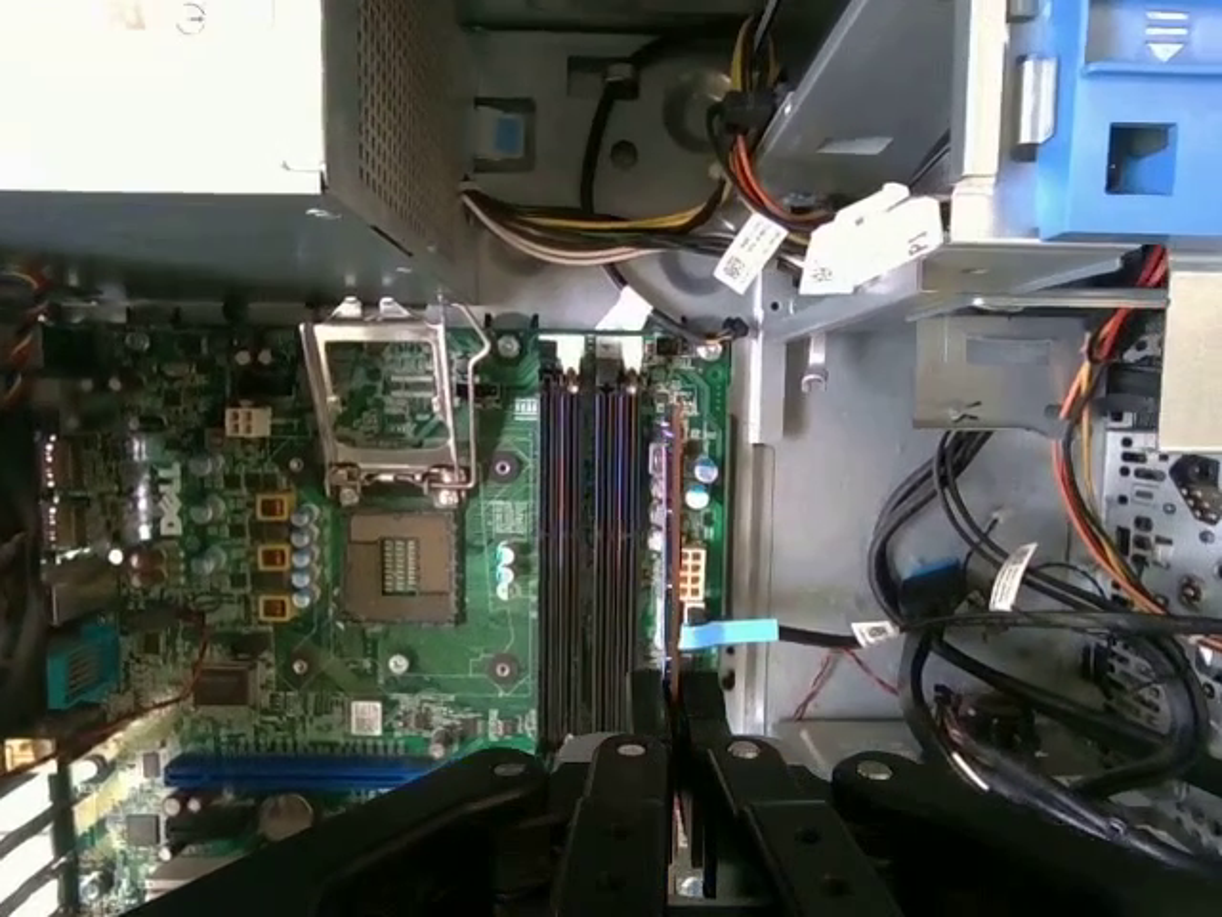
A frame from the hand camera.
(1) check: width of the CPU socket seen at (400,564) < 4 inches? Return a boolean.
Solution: true
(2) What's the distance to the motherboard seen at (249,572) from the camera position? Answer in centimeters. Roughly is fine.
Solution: Roughly 27 centimeters from the viewpoint.
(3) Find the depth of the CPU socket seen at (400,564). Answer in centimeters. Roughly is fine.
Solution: Somewhere near 27 centimeters.
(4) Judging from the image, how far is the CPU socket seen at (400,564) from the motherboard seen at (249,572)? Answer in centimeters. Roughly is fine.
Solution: About 6 centimeters apart.
